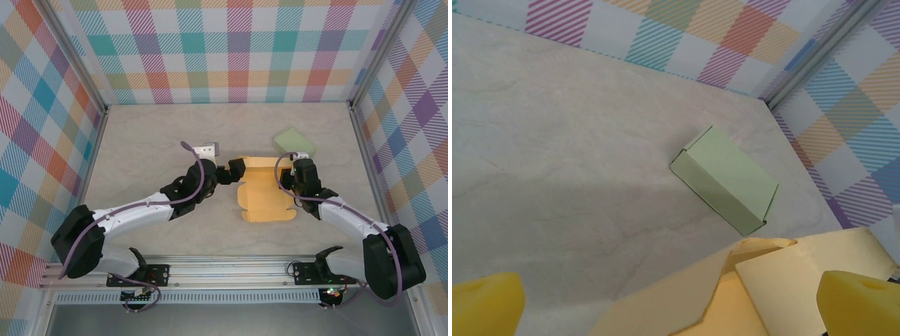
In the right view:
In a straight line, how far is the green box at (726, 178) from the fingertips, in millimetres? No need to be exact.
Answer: 328mm
